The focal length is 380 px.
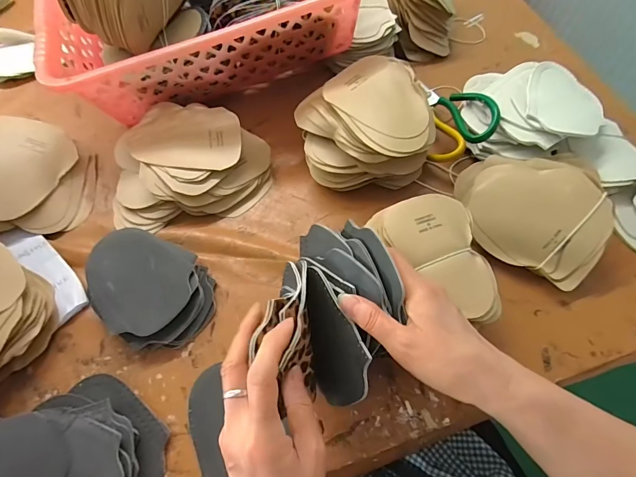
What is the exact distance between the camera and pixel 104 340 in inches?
15.63

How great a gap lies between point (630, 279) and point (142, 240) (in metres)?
0.56

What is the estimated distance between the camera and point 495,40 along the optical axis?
0.63m

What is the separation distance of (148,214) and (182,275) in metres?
0.11

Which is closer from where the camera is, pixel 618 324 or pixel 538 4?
pixel 618 324

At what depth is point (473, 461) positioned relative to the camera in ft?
1.43

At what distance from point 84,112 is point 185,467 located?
0.49 metres

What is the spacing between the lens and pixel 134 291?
0.39 metres

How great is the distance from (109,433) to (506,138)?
1.759 feet

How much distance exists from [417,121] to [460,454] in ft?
1.27

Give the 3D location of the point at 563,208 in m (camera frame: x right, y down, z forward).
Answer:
(0.272, -0.033, 0.417)

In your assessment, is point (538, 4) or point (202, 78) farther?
point (538, 4)

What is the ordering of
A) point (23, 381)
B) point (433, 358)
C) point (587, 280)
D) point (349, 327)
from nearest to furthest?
point (433, 358) → point (349, 327) → point (23, 381) → point (587, 280)

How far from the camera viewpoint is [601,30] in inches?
46.93

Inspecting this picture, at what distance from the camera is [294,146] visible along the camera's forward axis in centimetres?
52.4

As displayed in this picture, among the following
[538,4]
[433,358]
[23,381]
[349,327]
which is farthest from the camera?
[538,4]

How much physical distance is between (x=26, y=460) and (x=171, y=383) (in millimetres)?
123

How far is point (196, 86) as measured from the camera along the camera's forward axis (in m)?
0.49

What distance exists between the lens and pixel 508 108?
0.48 m

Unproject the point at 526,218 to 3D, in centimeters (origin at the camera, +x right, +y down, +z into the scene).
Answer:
(23.6, -2.2, 42.5)

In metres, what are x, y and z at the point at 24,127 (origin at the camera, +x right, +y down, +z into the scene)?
(-0.363, -0.137, 0.464)

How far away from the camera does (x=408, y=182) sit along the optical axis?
483 mm

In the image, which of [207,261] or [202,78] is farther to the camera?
[202,78]
